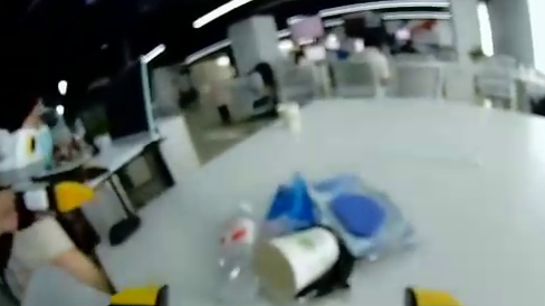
would the white paper cup near column 292, row 260 travel farther from the camera or closer to it on its way to the long white strip near column 247, row 0? farther
width of the white paper cup near column 292, row 260 more than 4 centimeters? yep
If the long white strip near column 247, row 0 stays put, does the plastic bottle near column 240, row 283 need a nudge closer to the camera or farther from the camera to meet it? farther
I need the image direction: is the white paper cup near column 292, row 260 up or down from the long white strip near column 247, row 0 in this shot? down
Down or up in the picture: which way must the plastic bottle near column 240, row 283 go to end up at the long white strip near column 247, row 0? up
